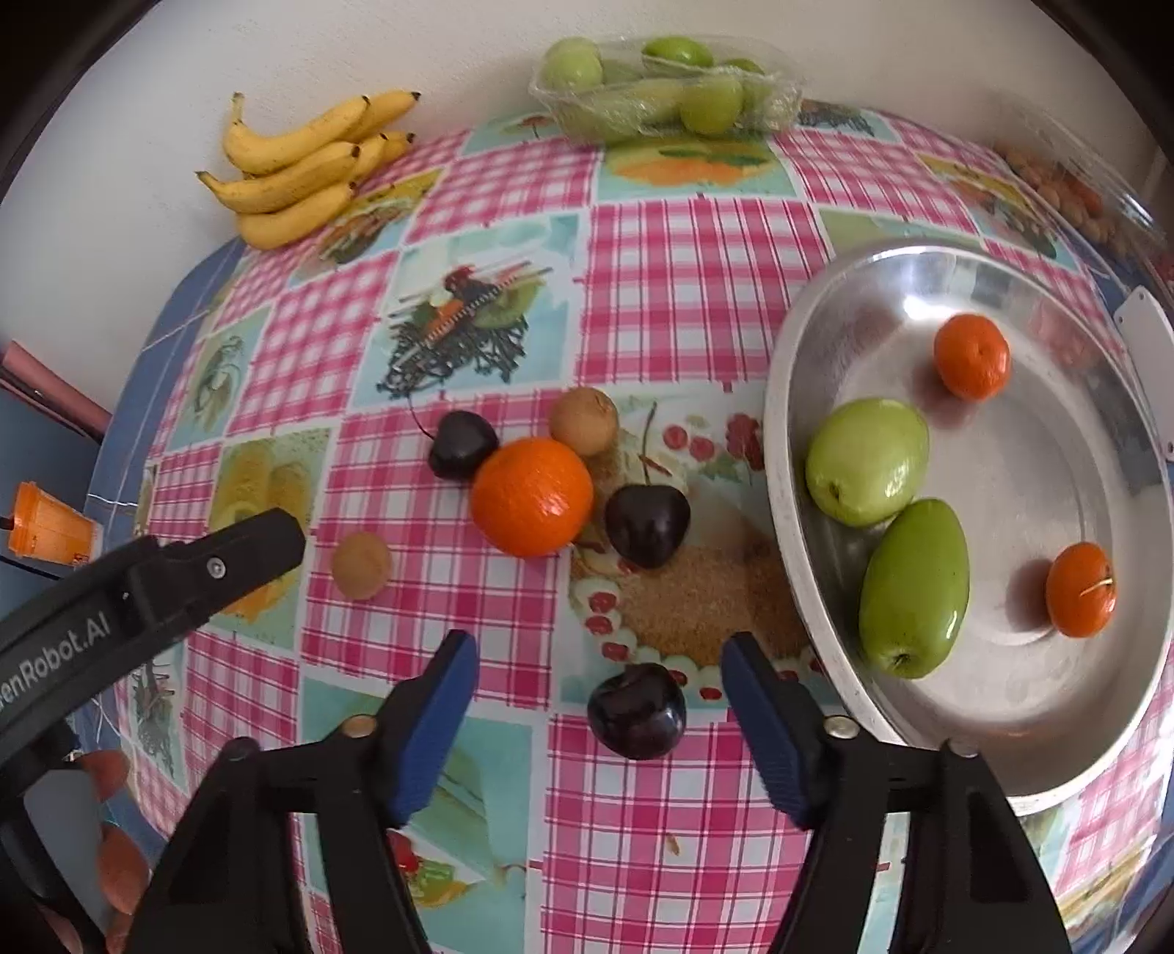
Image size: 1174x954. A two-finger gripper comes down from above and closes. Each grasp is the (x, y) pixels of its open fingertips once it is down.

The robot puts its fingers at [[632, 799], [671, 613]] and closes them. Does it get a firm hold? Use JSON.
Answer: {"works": true}

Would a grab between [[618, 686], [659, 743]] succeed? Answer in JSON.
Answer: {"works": false, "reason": "too_narrow"}

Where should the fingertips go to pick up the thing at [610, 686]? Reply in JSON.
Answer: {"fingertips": [[576, 666], [710, 751]]}

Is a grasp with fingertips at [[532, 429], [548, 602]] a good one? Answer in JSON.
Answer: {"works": true}

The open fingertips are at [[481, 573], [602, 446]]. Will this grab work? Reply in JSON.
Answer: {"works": true}

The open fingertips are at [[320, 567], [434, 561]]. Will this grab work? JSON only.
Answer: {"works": true}

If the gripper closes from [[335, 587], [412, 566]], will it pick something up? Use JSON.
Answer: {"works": true}

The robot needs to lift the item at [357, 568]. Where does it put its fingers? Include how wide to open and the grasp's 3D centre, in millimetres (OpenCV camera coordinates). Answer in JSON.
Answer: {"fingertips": [[357, 627], [387, 511]], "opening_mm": 50, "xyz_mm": [-92, 21, 169]}

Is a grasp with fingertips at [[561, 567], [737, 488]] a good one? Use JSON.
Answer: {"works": false, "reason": "blocked"}

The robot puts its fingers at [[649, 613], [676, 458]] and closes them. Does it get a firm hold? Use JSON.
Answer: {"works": true}

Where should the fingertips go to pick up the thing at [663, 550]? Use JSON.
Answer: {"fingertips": [[643, 469], [653, 594]]}

